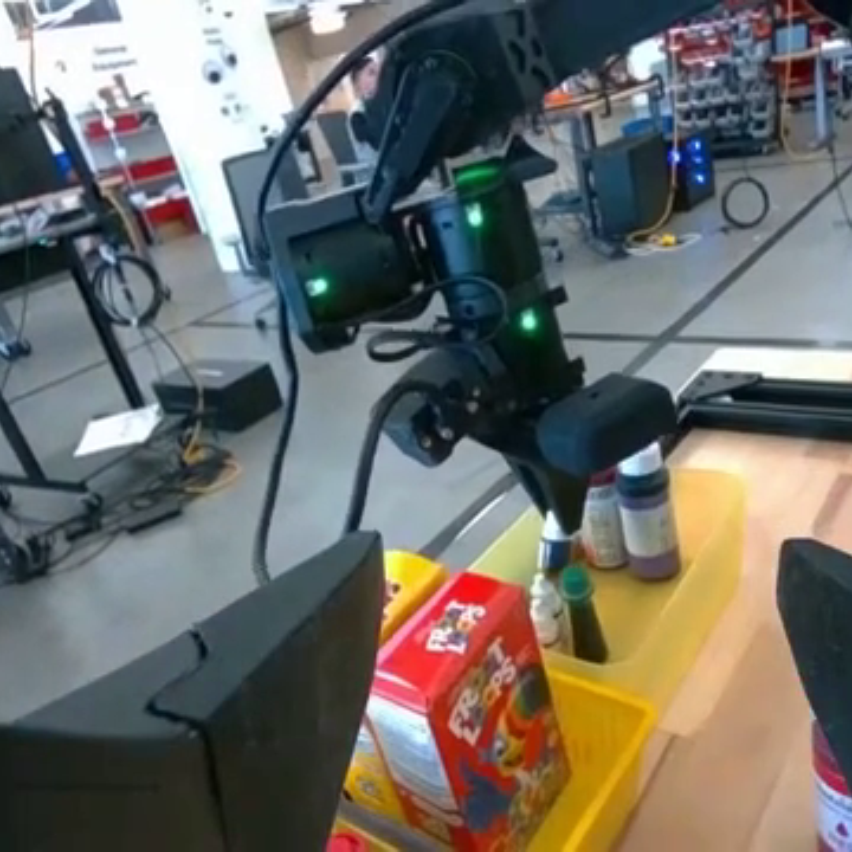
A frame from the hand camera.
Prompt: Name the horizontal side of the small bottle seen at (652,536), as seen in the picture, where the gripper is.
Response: left

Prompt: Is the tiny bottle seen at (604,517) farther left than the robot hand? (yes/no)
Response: no

